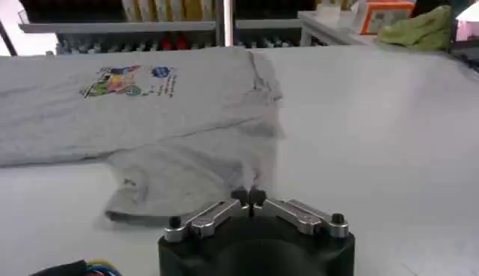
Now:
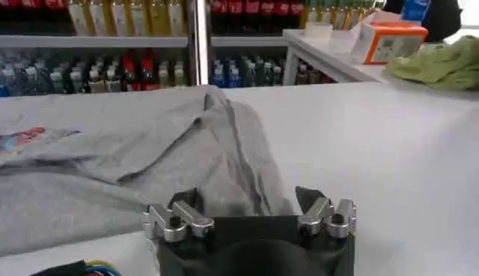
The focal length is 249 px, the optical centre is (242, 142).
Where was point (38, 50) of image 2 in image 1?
[94, 37]
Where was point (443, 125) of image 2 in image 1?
[402, 68]
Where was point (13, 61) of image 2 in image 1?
[76, 45]
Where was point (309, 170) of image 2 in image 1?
[298, 84]
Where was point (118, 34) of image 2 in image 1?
[159, 20]
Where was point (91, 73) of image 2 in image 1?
hidden
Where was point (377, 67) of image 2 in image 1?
[371, 36]
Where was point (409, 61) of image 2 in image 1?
[392, 27]
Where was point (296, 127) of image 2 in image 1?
[294, 67]
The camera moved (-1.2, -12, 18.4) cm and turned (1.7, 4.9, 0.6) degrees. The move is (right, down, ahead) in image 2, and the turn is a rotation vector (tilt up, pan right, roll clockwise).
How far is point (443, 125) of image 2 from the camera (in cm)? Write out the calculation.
Match in image 1: (402, 68)
Lens distortion: small
With the camera's turn undone = (402, 68) rotated by (-1.7, -4.9, -0.6) degrees = (372, 78)
Disparity in x = 372 − 443 = -71 px
Pixels from centre = 372 − 242 = 130 px
Depth = (focal length × move right − pixels from centre × move ahead) ÷ disparity = (249 × (-1.2) − 130 × 18.4) ÷ (-71) = (-298.8 − 2392) ÷ (-71) = -2690.8 ÷ (-71) = 37.9 cm
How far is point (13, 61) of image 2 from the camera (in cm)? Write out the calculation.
Match in image 1: (76, 45)
Lens distortion: small
With the camera's turn undone = (76, 45) rotated by (-1.7, -4.9, -0.6) degrees = (44, 49)
Disparity in x = 44 − 13 = 31 px
Pixels from centre = 44 − 242 = -198 px
Depth = (focal length × move right − pixels from centre × move ahead) ÷ disparity = (249 × (-1.2) − (-198) × 18.4) ÷ 31 = (-298.8 − (-3643.2)) ÷ 31 = 3344.4 ÷ 31 = 107.9 cm
